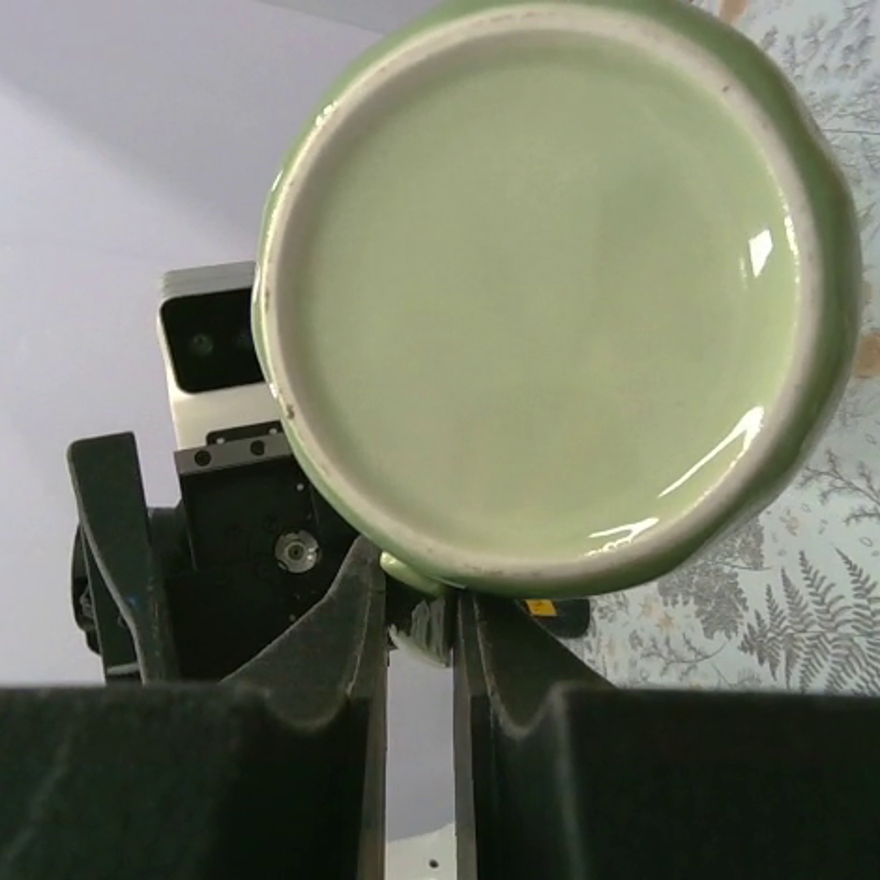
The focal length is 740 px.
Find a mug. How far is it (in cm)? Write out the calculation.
Position in the image: (560, 272)
Edges: (253, 298), (858, 298)
Apparent size = 858 - 253 = 605 px
Physical size: about 7.3 cm
Depth = focal length * physical size / apparent size = 740 * 7.3 / 605 = 8.9 cm
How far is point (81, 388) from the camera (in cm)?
74.5
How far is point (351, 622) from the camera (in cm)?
9.6
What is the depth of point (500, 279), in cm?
8.8
